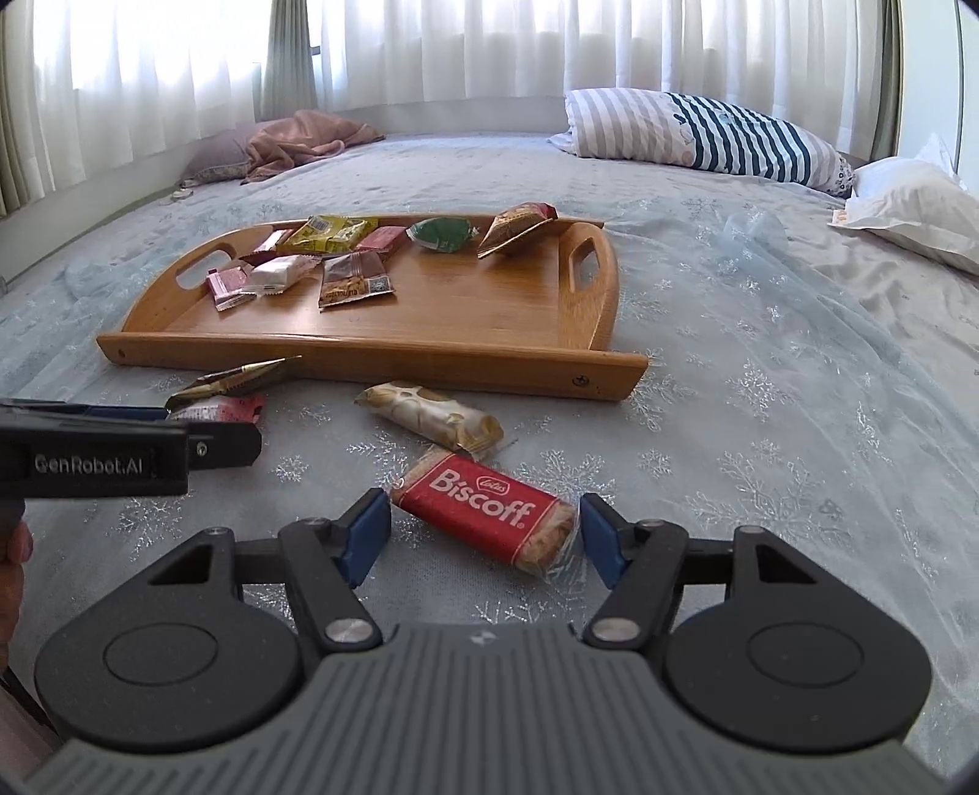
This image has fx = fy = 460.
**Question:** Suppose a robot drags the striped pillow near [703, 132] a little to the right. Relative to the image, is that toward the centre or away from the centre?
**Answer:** away from the centre

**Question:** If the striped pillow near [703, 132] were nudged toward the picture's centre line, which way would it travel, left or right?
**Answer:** left

